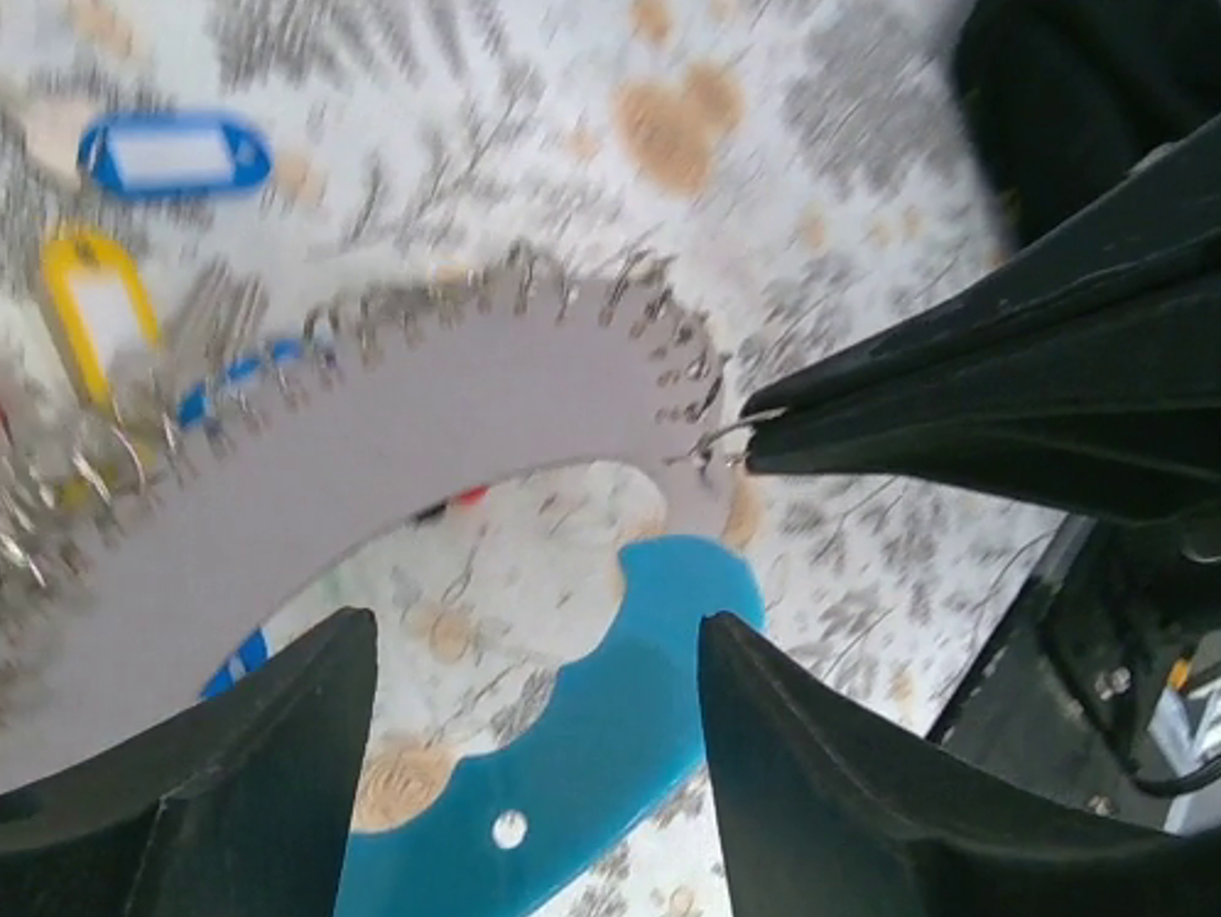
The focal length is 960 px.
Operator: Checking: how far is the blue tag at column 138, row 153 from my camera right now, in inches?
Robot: approx. 9.3 in
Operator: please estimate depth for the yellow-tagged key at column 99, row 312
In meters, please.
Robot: approx. 0.223 m
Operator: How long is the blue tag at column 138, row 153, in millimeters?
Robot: approx. 48 mm
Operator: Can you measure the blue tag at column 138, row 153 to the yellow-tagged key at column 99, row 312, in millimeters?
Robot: approx. 45 mm
